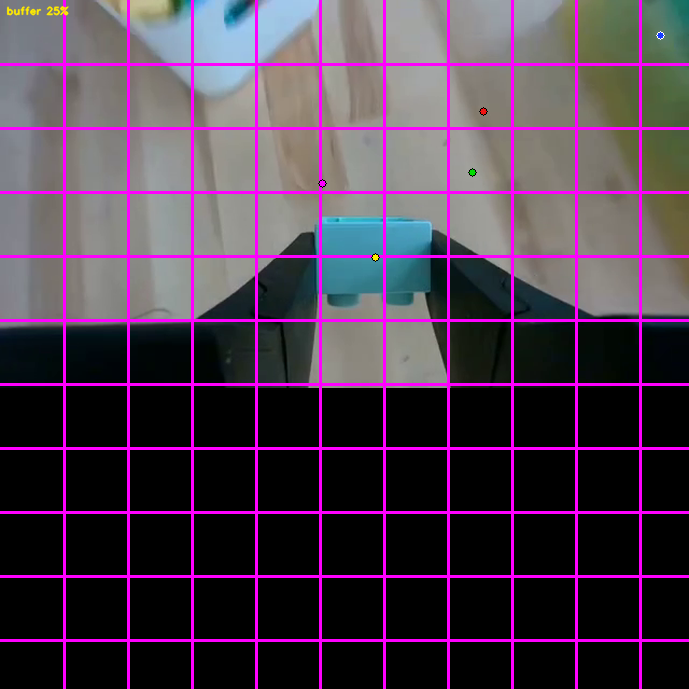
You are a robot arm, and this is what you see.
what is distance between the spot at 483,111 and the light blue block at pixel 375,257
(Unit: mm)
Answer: 193
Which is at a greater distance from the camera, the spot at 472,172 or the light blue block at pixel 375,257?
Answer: spot at 472,172
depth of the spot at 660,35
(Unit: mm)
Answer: 191
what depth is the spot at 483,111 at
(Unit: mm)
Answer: 247
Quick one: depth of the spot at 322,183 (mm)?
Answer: 234
